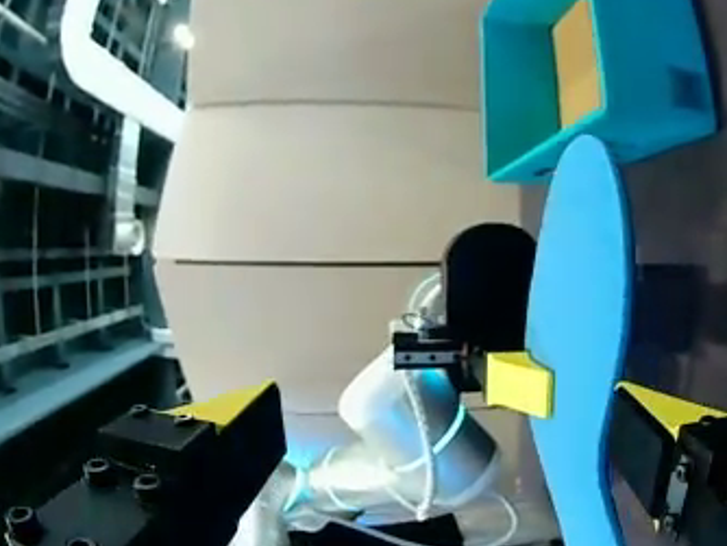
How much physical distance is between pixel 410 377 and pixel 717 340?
0.307 metres

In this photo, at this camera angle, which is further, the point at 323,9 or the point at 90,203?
the point at 90,203

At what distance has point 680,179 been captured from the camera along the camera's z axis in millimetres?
402

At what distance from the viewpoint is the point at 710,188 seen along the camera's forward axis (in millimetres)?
352

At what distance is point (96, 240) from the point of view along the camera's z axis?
223.06 inches

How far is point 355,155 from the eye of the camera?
5.841ft

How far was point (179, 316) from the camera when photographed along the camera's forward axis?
5.738 feet

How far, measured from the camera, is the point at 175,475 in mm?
73

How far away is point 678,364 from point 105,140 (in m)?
6.658

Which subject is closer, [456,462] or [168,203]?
[456,462]

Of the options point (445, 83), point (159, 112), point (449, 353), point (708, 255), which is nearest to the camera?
point (449, 353)

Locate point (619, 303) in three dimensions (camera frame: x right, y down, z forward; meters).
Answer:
(0.087, 0.012, 0.140)

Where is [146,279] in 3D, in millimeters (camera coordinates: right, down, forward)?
(-3259, 166, 6336)

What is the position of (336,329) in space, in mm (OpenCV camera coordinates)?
(-107, 217, 1753)

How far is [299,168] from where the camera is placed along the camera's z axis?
1.756m

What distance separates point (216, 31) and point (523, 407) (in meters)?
1.996

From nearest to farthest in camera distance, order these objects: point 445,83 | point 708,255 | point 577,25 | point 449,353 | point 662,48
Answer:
1. point 449,353
2. point 662,48
3. point 708,255
4. point 577,25
5. point 445,83

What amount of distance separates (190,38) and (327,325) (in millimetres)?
1352

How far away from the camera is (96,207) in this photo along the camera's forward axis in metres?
5.590

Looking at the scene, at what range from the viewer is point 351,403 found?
17.92 inches

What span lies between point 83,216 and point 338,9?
5288 mm

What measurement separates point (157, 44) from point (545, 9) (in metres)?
6.349

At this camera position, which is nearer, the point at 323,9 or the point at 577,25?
the point at 577,25
